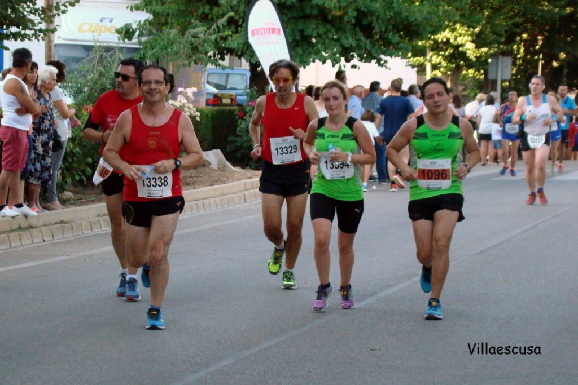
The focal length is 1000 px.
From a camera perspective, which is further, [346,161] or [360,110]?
[360,110]

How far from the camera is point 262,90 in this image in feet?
74.2

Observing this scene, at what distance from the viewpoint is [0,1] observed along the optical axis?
38.3ft

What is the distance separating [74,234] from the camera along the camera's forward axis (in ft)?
38.6

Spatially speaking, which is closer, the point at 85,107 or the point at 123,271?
the point at 123,271

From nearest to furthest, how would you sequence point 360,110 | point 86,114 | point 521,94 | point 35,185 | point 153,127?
point 153,127 < point 35,185 < point 86,114 < point 360,110 < point 521,94

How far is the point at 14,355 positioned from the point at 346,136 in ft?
9.67

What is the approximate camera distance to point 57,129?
41.4 feet

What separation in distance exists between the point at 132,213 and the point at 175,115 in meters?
0.76

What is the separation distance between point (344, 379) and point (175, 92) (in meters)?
21.4

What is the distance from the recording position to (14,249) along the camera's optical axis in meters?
10.6

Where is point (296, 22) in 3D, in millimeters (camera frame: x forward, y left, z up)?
(21516, -152, 3665)

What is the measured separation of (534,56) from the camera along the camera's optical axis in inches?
1650

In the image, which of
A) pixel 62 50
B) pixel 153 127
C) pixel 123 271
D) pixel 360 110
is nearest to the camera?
pixel 153 127

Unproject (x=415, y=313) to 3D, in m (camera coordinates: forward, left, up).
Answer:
(7.53, -0.95, -0.91)

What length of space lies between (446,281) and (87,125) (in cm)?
342

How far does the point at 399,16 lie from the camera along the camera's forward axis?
22.4m

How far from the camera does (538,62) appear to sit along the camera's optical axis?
139 feet

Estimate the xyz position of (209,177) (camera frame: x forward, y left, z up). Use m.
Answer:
(17.17, 1.37, 0.26)

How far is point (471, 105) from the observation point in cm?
2627

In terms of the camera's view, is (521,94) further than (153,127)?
Yes

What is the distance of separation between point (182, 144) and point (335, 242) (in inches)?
178

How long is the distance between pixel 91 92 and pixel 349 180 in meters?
9.13
